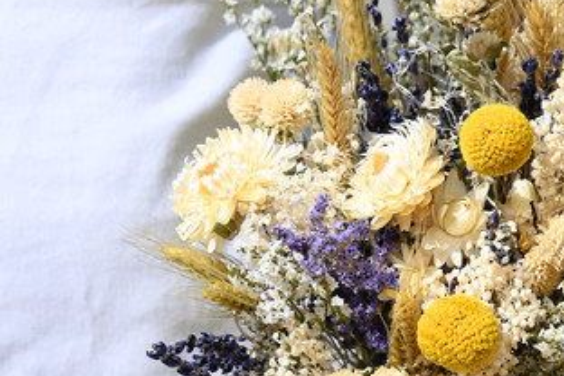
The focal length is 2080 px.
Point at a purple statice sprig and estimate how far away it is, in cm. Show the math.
Location: (347, 273)
Edge pixels: (317, 199), (385, 357)
Apparent size = sqrt((385 - 317)^2 + (357 - 199)^2) = 172 px
True size: about 6.2 cm
Depth = focal length * true size / apparent size = 2080 * 6.2 / 172 = 75.0 cm
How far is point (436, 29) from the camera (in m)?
0.77
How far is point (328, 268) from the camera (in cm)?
74.6
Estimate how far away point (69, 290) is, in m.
0.94
